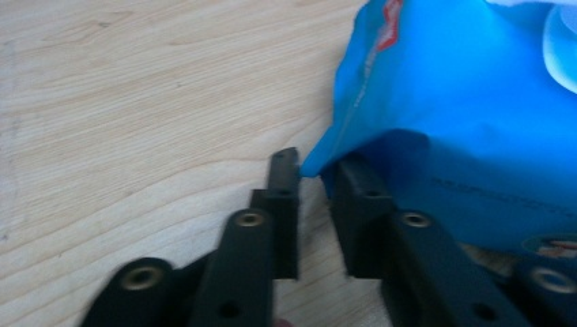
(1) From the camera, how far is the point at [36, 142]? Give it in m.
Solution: 0.157 meters
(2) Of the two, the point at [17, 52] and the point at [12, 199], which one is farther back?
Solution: the point at [17, 52]
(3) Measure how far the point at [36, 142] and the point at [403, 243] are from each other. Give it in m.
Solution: 0.188 meters
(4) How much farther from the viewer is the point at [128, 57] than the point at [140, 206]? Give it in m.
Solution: 0.053 meters
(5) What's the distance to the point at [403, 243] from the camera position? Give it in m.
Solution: 0.064 meters
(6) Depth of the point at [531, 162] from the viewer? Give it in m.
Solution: 0.071 meters
